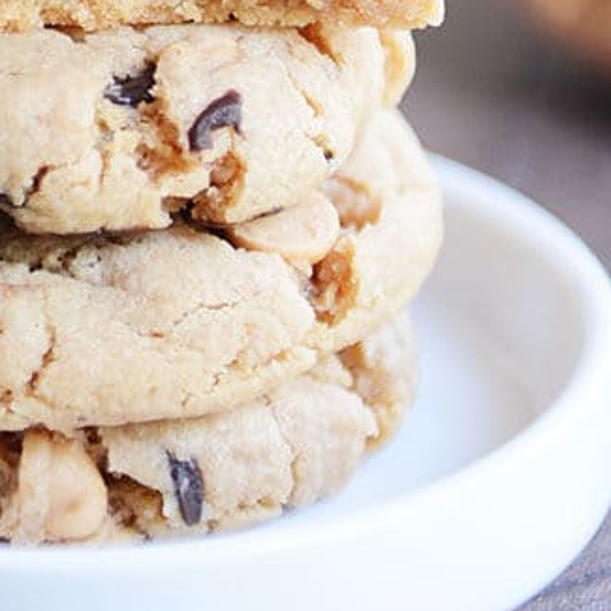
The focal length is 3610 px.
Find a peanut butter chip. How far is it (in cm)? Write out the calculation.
Location: (292, 232)
Edges: (232, 239), (339, 224)
Apparent size = sqrt((339 - 232)**2 + (239 - 224)**2) = 108 px
Real size ~ 1.1 cm
Depth = focal length * real size / apparent size = 3610 * 1.1 / 108 = 36.8 cm
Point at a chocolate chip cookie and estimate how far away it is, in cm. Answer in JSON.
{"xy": [78, 297], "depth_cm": 36.4}
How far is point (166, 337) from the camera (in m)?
0.362
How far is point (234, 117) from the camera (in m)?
0.363
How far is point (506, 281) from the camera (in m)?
0.417
